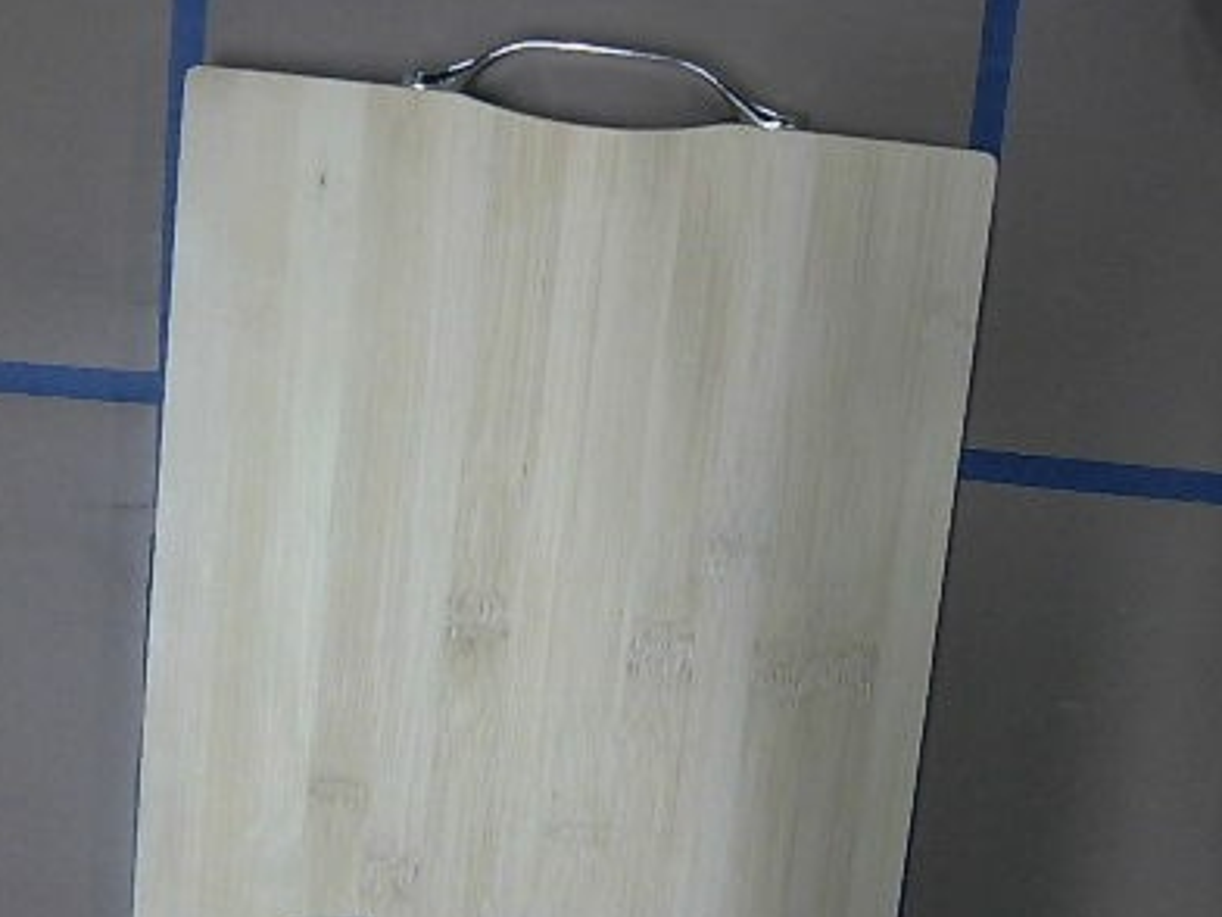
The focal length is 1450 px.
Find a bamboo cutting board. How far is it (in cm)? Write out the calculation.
Pixel: (568, 656)
Endpoints: (155, 586), (926, 673)
Apparent size = sqrt((926 - 155)^2 + (673 - 586)^2) = 776 px
Real size: about 24.3 cm
Distance = focal length * real size / apparent size = 1450 * 24.3 / 776 = 45.4 cm
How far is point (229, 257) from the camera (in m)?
0.439
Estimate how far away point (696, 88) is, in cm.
43.8
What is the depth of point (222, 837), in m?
0.462
